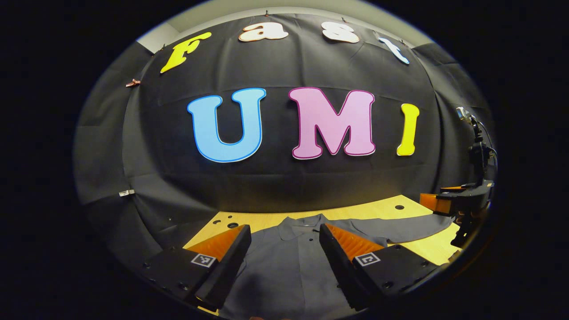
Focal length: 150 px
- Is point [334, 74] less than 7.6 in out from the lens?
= No.
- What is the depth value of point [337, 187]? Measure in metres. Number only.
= 0.616
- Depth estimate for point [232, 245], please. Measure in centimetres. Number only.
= 10.2
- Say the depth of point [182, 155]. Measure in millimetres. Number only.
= 552
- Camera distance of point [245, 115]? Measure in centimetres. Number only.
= 50.7
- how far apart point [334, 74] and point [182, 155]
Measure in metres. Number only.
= 0.794
